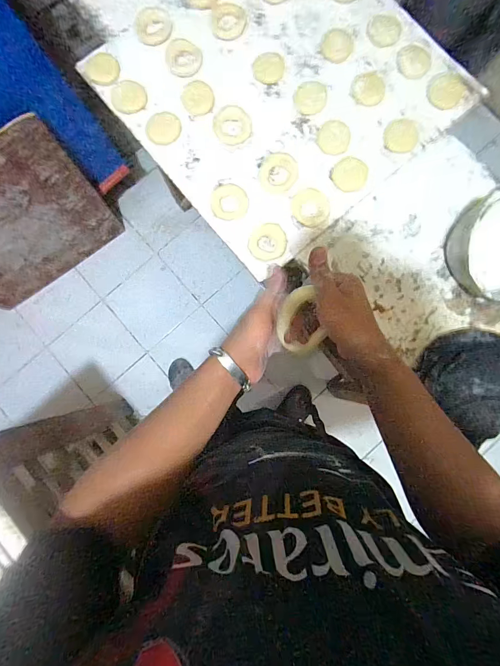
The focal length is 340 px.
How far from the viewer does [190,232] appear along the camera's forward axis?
1.487m

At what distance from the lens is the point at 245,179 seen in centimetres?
66.2

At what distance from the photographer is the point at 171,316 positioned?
1.496 metres

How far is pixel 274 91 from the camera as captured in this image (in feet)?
2.235

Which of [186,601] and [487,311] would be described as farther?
[487,311]

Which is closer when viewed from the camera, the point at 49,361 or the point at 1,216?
the point at 1,216

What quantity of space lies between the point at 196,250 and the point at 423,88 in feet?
3.271

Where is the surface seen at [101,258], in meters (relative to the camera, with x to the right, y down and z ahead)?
(-0.662, -0.332, 1.513)

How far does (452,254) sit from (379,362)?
0.394 meters

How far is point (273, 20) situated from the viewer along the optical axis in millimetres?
701

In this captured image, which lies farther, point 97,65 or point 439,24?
point 439,24

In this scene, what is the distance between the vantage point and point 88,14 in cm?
72.5

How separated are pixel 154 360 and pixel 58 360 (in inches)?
16.72

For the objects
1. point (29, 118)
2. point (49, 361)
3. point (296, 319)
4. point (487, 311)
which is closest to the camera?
point (296, 319)

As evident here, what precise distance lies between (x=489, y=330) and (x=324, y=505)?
52.5cm

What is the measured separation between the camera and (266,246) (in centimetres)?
63.9

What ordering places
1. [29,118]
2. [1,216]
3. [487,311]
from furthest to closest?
1. [1,216]
2. [29,118]
3. [487,311]

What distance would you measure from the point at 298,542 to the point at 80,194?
4.500 ft

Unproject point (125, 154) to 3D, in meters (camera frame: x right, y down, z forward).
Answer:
(-0.494, -0.711, 1.355)

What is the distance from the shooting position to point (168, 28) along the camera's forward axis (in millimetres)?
694

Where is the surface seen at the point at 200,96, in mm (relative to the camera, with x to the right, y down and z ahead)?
(-100, -473, 680)

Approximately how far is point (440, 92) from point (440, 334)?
486mm

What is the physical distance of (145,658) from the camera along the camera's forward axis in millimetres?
161
